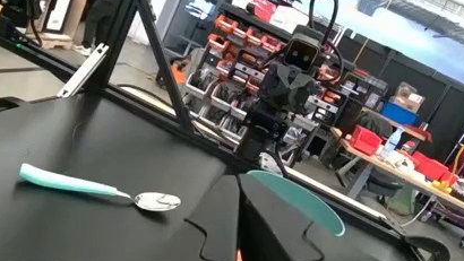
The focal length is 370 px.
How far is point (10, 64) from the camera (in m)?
3.278
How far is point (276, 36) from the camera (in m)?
2.286
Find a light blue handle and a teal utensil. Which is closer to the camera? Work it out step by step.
Light blue handle: pixel (35, 175), depth ≈ 39.9 cm
Teal utensil: pixel (154, 202), depth ≈ 46.1 cm
Compare the depths: 39.9 < 46.1
Answer: light blue handle
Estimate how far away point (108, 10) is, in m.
0.781
